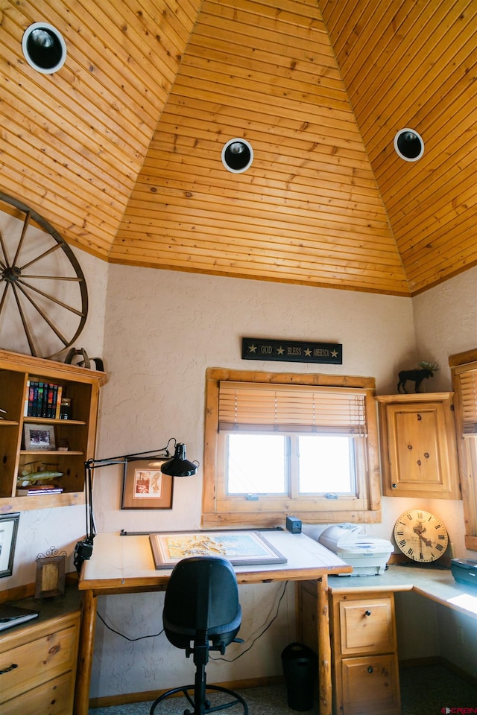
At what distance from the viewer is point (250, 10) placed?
2730 millimetres

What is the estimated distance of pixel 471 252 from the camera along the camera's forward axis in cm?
353

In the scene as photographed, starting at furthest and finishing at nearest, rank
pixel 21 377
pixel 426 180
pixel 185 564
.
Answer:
pixel 426 180 > pixel 21 377 > pixel 185 564

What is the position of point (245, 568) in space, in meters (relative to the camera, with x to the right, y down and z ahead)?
(0.04, 1.25, 2.55)

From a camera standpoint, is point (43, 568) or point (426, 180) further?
point (426, 180)

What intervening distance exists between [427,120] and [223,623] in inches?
135

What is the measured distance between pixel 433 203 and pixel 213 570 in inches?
125

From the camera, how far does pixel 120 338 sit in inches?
141

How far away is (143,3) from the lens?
8.36ft

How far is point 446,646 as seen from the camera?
358cm

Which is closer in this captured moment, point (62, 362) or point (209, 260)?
point (62, 362)

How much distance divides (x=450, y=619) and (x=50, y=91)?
4.85 metres

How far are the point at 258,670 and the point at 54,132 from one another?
4.16m

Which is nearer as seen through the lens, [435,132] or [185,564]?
[185,564]

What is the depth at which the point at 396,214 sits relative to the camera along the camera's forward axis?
3779 mm

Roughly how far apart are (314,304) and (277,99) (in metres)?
1.73

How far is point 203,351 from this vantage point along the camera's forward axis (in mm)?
3719

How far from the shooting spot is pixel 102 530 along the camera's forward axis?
3.27 meters

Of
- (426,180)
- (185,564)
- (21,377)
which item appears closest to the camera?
(185,564)

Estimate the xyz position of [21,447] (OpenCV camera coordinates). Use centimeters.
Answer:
(-141, 59, 280)

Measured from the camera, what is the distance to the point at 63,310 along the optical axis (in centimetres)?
330

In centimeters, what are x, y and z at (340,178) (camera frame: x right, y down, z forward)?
(84, -147, 354)

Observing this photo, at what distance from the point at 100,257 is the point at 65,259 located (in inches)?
13.6
